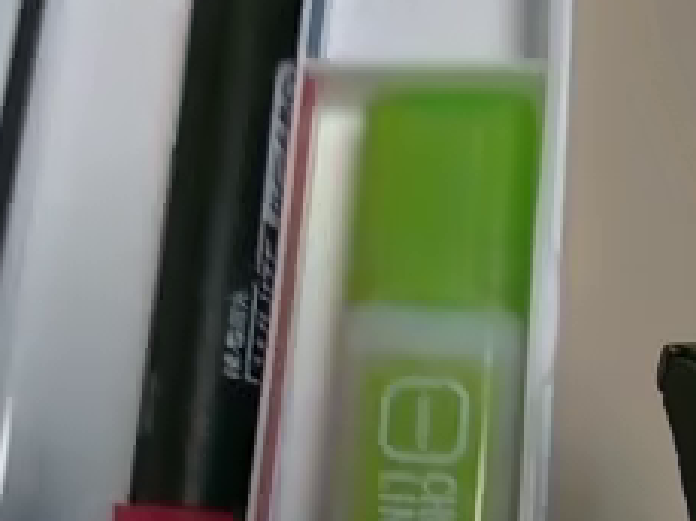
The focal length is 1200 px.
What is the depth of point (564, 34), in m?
0.187
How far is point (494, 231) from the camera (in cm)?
17.4
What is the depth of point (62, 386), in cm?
18.8
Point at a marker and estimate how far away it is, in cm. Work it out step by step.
Position in the image: (183, 516)
Edge pixels: (154, 327), (268, 341)
Apparent span = sqrt((268 - 154)**2 + (341 - 327)**2) = 115 px
Real span ~ 1.7 cm
Distance = focal length * real span / apparent span = 1200 * 1.7 / 115 = 17.7 cm
